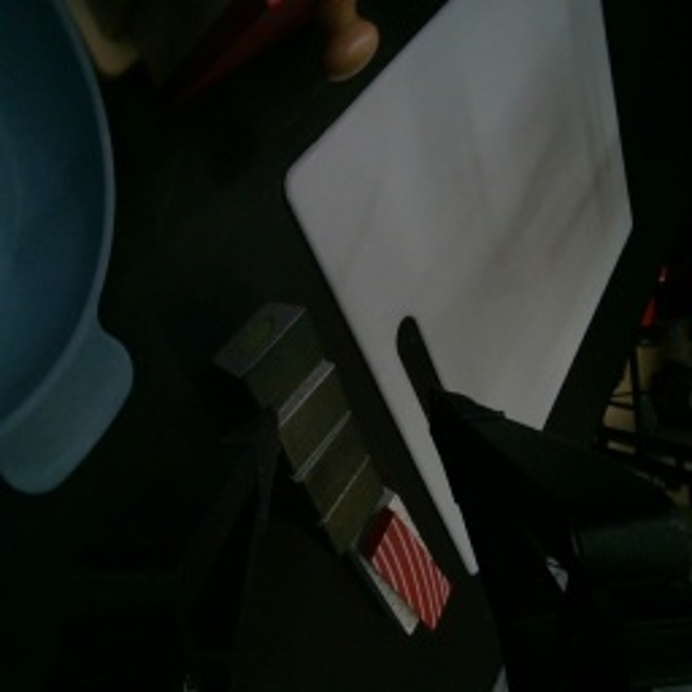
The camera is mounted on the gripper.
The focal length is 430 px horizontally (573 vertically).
As far as I can tell, the spot at <544, 31> is 33cm from the camera.
The camera sees the green striped block @ <314, 433> at a depth of 19cm.
The depth at the spot at <341, 531> is 20cm.
The distance from the camera to the spot at <336, 28> is 15cm.
The spot at <493, 139> lies at a distance from the green striped block @ <314, 433> of about 22cm.
